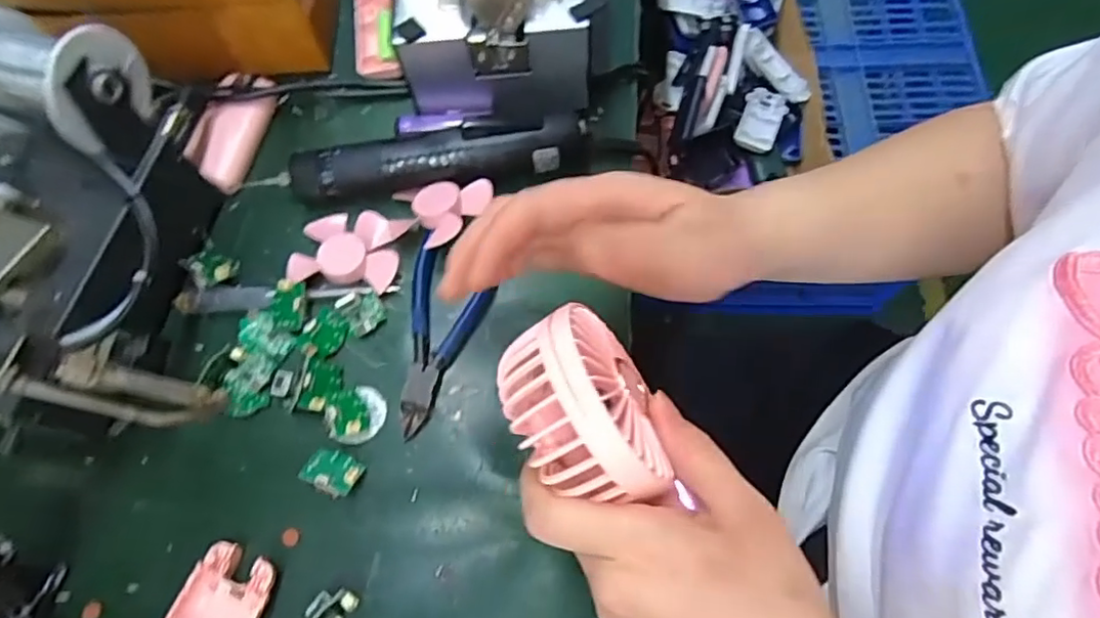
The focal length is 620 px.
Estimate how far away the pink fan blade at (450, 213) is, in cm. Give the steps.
Edge pixels: (394, 197), (494, 191)
Real size across the line of sight ≈ 6.8 cm
Apparent size = √((494 − 394)² + (197 − 191)²) = 100 px
Depth = focal length × real size ÷ apparent size = 620 × 6.8 ÷ 100 = 42.2 cm
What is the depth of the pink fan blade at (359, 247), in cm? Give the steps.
Edge pixels: (289, 256), (397, 272)
Real size across the line of sight ≈ 7.3 cm
Apparent size = √((397 − 289)² + (272 − 256)²) = 109 px
Depth = focal length × real size ÷ apparent size = 620 × 7.3 ÷ 109 = 41.5 cm
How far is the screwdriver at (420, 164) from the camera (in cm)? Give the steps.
Edge pixels: (289, 179), (586, 140)
Real size across the line of sight ≈ 20.5 cm
Apparent size = √((586 − 289)² + (179 − 140)²) = 300 px
Depth = focal length × real size ÷ apparent size = 620 × 20.5 ÷ 300 = 42.4 cm
